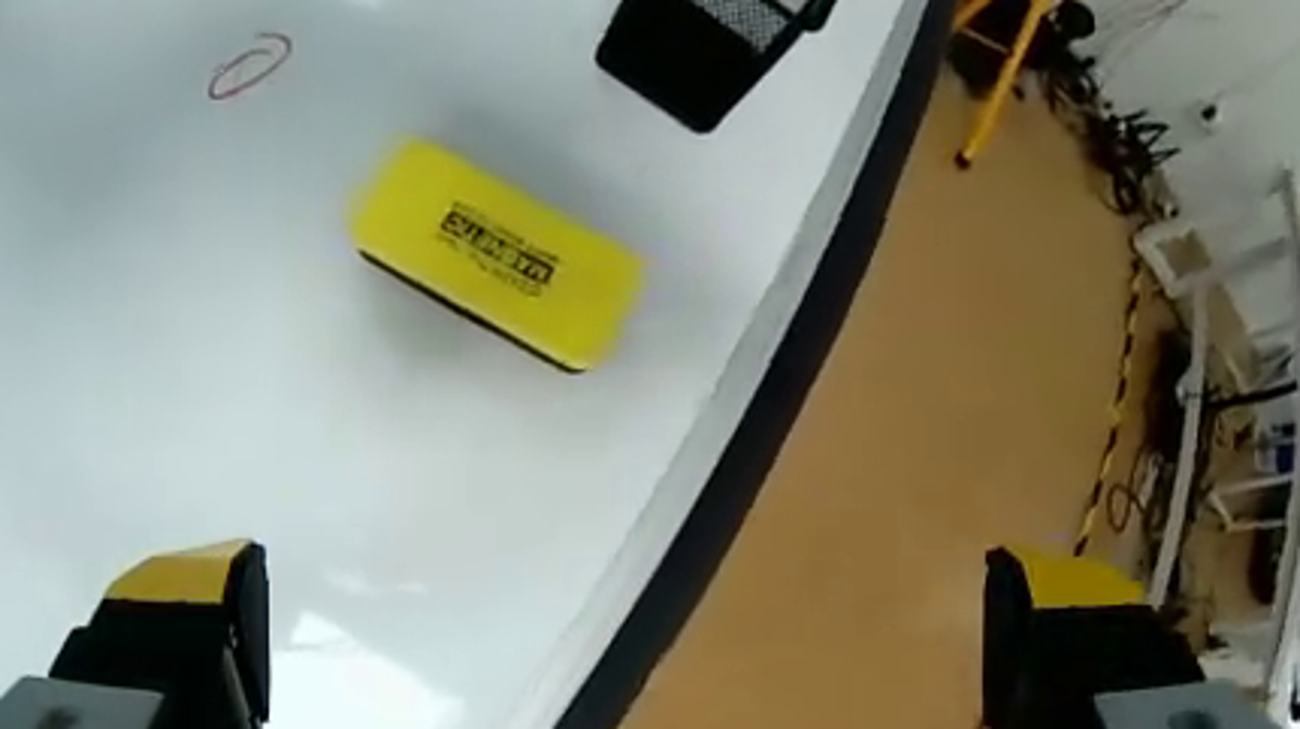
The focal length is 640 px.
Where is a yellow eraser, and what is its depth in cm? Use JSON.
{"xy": [439, 222], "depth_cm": 23.1}
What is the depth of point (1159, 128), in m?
1.88
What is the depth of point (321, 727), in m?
0.18
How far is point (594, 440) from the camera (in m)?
0.25
